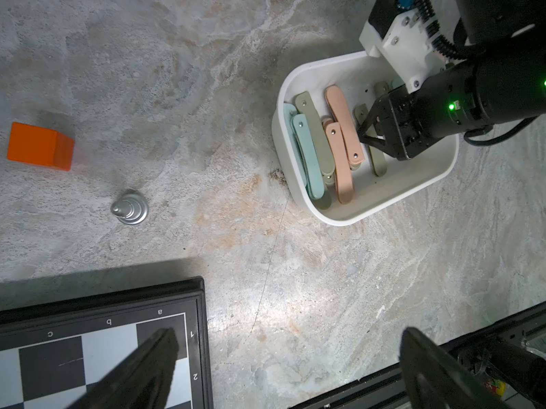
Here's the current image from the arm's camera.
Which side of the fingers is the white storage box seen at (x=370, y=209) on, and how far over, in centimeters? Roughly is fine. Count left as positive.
-10
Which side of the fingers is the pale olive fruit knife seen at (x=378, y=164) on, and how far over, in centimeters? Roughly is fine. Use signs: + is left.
-14
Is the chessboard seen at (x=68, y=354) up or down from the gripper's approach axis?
down
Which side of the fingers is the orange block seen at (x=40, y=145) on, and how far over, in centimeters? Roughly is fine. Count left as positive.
+20
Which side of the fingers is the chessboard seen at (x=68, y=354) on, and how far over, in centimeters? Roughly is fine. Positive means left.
+18
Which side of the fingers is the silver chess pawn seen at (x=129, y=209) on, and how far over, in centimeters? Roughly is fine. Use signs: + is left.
+14
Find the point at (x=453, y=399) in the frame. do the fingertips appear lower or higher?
higher
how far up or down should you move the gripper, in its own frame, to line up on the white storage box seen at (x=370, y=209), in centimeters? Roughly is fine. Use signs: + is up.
-3
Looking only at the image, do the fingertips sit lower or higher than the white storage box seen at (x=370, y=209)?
lower
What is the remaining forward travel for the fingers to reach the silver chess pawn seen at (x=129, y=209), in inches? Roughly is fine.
5
